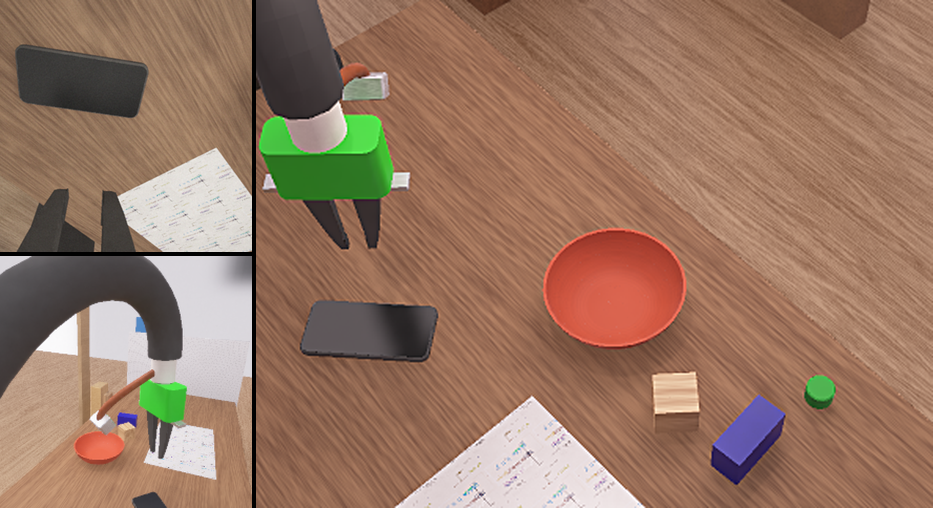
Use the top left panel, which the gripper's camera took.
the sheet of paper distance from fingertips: 0.325 m
